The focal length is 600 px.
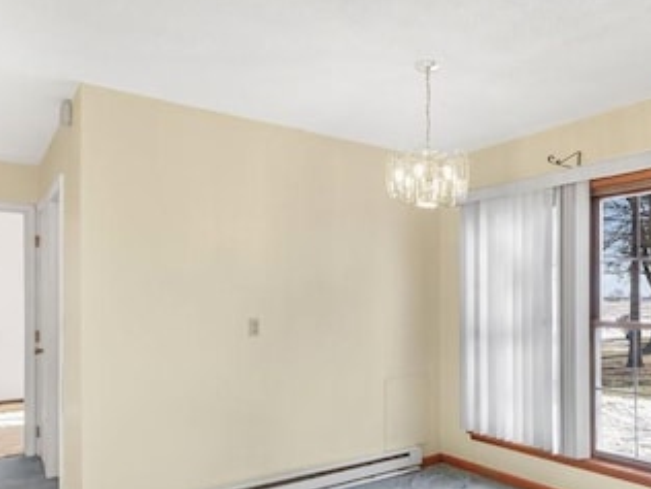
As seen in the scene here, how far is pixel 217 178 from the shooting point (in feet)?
12.8

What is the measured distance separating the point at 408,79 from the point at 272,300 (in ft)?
5.62

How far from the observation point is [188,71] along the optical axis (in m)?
3.25

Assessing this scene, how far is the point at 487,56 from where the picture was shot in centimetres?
284

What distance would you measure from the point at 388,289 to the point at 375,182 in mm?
826

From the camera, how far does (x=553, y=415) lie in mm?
3657

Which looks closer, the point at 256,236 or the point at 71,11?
the point at 71,11

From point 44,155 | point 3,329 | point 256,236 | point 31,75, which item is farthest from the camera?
point 3,329

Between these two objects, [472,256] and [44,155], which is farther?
[44,155]

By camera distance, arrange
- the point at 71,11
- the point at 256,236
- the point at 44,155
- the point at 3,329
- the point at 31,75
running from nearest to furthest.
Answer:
the point at 71,11 → the point at 31,75 → the point at 256,236 → the point at 44,155 → the point at 3,329

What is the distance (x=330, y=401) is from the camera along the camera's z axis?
4.22 meters

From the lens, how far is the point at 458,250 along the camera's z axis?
4.63m

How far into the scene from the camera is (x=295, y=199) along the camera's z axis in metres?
4.21

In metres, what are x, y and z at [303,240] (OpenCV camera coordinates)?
(-0.12, -0.02, 4.22)

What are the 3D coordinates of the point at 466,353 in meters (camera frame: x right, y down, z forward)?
(1.08, 0.83, 4.38)

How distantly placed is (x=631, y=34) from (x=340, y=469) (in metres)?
3.27

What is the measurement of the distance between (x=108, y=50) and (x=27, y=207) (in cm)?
285

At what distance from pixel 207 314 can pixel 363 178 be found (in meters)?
1.55

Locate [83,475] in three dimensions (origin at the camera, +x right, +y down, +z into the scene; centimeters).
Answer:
(-127, 124, 337)

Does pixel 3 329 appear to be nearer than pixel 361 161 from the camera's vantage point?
No

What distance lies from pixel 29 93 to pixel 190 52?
1235 millimetres

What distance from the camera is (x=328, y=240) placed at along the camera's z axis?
14.2 ft

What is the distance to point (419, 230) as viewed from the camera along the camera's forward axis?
15.7 feet
